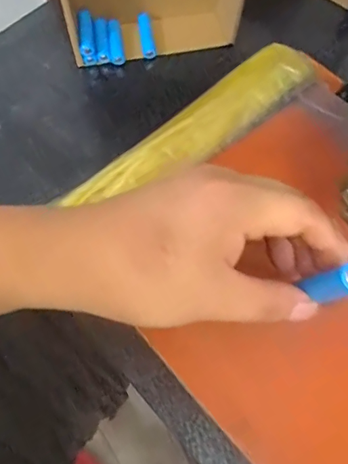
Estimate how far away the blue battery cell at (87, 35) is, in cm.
44.8
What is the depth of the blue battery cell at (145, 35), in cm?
46.6
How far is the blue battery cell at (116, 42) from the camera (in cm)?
46.3
